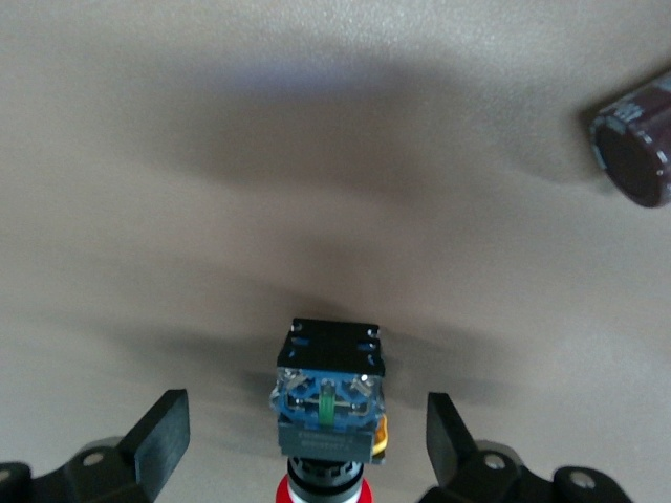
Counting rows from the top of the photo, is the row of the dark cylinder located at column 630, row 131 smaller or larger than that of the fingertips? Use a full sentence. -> The row number is smaller for the dark cylinder located at column 630, row 131.
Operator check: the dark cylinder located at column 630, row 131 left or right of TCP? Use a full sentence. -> For alignment with the dark cylinder located at column 630, row 131, the direction of travel is right.
